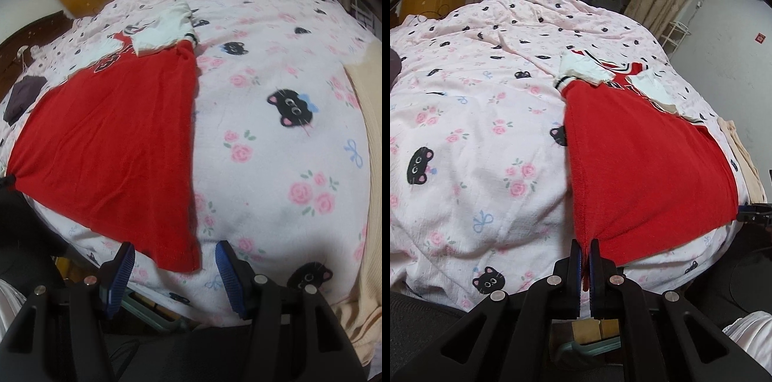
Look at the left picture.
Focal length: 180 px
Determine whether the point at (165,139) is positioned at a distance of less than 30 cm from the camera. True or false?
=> True
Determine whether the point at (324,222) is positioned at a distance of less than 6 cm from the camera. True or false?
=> False
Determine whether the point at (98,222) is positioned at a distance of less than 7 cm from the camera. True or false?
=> False
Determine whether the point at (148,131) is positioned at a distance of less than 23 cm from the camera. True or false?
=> True
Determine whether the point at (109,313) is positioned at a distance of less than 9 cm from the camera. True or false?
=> True
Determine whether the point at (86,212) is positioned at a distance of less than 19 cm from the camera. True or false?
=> True
